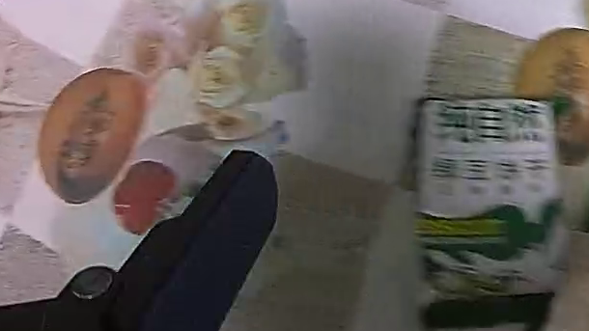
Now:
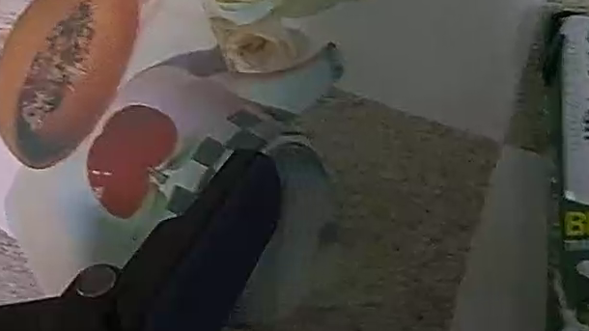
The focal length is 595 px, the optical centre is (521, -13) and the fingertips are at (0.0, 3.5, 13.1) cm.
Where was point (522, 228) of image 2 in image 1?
[404, 238]
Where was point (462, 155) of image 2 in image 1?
[364, 192]
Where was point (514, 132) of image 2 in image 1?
[398, 178]
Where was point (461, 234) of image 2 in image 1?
[364, 243]
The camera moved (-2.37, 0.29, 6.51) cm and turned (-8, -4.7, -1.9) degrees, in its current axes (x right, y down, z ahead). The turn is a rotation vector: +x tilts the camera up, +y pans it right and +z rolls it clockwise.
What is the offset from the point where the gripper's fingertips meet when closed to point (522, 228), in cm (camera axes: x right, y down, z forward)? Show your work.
In image 1: (404, 238)
Lens distortion: too large to triangulate
Estimated depth ≈ 11.5 cm
Right of the camera ≈ 0.0 cm
Down from the camera ≈ 4.9 cm
Offset = (right, down, depth) − fingertips = (0.0, 4.9, 11.5) − (0.0, 3.5, 13.1) = (0.0, 1.4, -1.6) cm
Would closing now pinch that exact spot? yes
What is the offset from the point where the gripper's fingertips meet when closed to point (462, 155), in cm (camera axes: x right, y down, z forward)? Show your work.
In image 1: (364, 192)
Lens distortion: too large to triangulate
Estimated depth ≈ 12.0 cm
Right of the camera = (x − centre x) × depth ÷ focal length = (462 − 521) × 12.0 ÷ 595 = -1.2 cm
Down from the camera = (y − centre y) × depth ÷ focal length = (155 − (-13)) × 12.0 ÷ 595 = 3.4 cm
Offset = (right, down, depth) − fingertips = (-1.2, 3.4, 12.0) − (0.0, 3.5, 13.1) = (-1.2, -0.1, -1.1) cm
Would closing now pinch that exact spot? yes
